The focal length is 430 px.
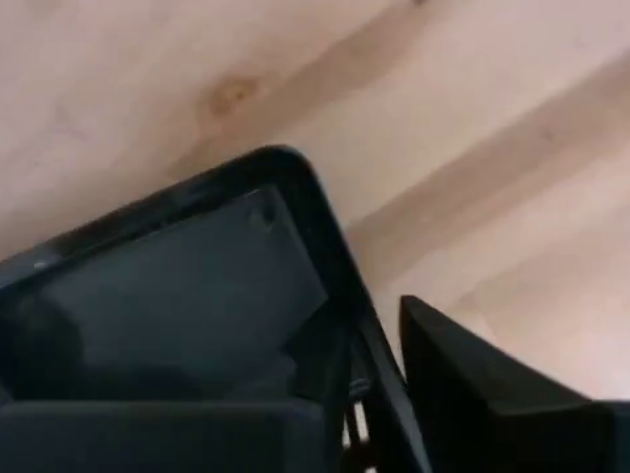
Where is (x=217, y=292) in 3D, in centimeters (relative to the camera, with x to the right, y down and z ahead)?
(-2.8, 1.6, 12.4)

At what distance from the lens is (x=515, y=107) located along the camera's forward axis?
0.406 feet

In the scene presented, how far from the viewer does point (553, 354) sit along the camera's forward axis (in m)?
0.166

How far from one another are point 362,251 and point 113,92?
0.279 ft

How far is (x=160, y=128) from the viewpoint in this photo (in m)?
0.118

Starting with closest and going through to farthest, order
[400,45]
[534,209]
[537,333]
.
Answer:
[400,45] → [534,209] → [537,333]

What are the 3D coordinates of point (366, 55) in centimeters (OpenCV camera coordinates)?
(1.4, -4.9, 11.5)

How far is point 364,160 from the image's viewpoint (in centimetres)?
12.7

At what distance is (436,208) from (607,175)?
5.8 cm

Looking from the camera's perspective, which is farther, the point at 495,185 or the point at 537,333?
the point at 537,333

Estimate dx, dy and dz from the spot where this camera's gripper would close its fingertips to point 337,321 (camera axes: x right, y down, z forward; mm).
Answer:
(-10, -3, -21)

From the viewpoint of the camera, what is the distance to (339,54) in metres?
0.114

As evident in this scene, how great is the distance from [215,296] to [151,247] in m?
0.022

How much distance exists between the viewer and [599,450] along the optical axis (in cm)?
3.5

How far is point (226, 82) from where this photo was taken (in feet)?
0.376

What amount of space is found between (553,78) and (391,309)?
88 mm

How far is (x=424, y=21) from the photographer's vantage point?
0.112 metres

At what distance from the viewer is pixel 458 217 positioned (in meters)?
0.137

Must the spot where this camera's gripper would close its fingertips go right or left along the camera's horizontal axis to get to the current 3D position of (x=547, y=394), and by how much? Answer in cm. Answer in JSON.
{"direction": "right", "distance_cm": 1.8}

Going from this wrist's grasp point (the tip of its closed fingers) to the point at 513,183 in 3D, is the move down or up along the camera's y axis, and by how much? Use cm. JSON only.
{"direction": "up", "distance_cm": 3.7}

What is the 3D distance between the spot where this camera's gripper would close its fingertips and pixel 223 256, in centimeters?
4.4

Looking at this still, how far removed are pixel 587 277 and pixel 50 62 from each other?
182 millimetres

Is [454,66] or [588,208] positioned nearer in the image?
[454,66]

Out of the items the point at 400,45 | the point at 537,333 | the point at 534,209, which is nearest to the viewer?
the point at 400,45

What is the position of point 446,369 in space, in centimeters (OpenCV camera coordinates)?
(2.2, 2.2, 6.9)

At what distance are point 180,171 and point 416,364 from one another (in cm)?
8.3
